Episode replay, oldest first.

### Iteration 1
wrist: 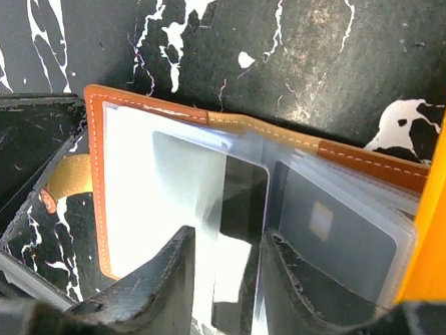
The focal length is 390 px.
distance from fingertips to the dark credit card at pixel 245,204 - 1.7 cm
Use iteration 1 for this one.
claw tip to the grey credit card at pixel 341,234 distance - 4.6 cm

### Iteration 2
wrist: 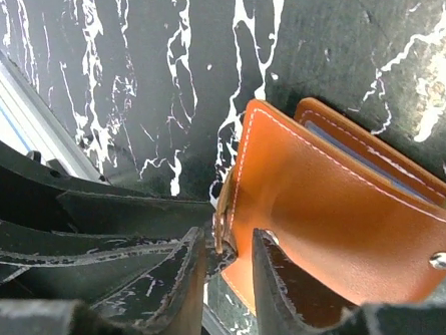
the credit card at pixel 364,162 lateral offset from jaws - 4.4 cm to the right
